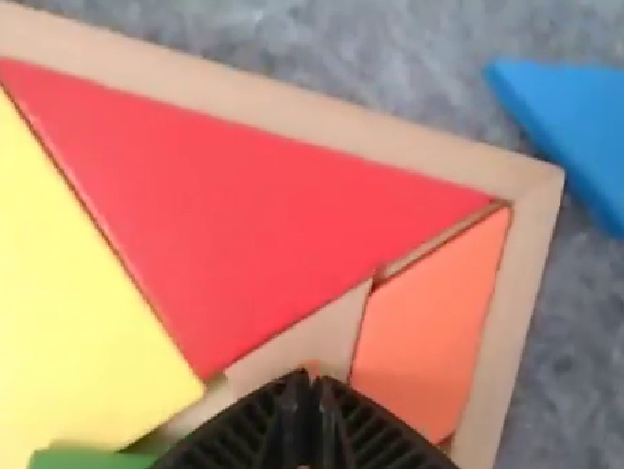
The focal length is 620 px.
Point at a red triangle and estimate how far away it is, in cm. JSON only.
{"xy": [235, 239], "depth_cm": 12.1}
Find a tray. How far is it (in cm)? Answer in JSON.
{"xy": [504, 330], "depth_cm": 13.2}
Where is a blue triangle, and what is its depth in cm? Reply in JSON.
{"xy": [581, 122], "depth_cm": 13.0}
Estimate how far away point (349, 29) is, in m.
0.126
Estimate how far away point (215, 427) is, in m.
0.106
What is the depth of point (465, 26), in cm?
13.0
